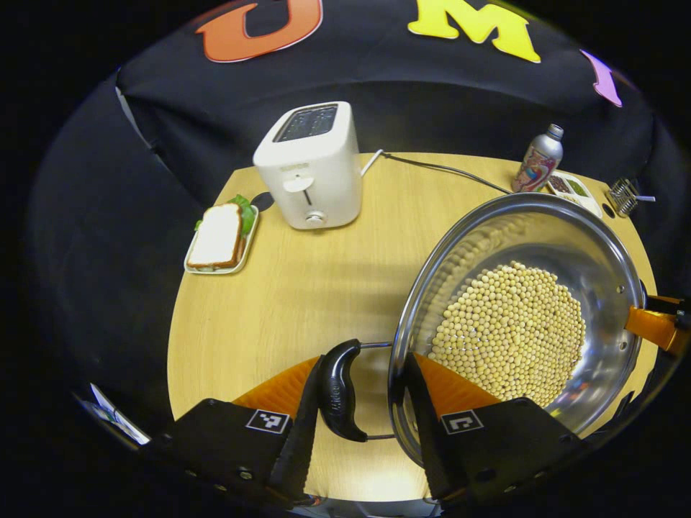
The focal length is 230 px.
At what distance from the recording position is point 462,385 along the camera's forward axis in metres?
0.088

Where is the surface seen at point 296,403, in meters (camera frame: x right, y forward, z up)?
(-0.025, 0.085, -0.075)

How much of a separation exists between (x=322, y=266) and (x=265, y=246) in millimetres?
107

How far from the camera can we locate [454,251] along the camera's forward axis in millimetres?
150

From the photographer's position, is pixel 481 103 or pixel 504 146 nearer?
pixel 481 103

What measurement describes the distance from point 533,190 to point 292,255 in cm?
44.4

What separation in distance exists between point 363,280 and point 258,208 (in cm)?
25.8

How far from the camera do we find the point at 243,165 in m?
0.537

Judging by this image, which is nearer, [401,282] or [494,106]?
[401,282]

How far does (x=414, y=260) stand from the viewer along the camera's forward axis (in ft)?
1.011

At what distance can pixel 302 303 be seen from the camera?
0.972 feet

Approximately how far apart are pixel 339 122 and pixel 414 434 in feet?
1.218

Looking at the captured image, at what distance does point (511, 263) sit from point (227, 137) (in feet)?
2.107

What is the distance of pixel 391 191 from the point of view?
1.262 ft

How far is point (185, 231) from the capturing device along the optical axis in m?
0.554

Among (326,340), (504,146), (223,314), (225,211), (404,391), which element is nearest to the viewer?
(404,391)

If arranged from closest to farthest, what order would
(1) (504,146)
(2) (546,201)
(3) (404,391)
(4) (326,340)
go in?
(3) (404,391)
(2) (546,201)
(4) (326,340)
(1) (504,146)

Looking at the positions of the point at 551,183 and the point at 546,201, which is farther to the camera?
the point at 551,183

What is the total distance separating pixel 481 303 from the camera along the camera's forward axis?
17.2 centimetres

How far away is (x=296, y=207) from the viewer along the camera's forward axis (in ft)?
0.995

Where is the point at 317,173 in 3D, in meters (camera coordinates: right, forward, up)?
(-0.035, 0.250, 0.113)

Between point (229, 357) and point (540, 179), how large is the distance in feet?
1.948

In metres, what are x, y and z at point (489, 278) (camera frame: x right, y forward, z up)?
(0.130, 0.179, -0.020)
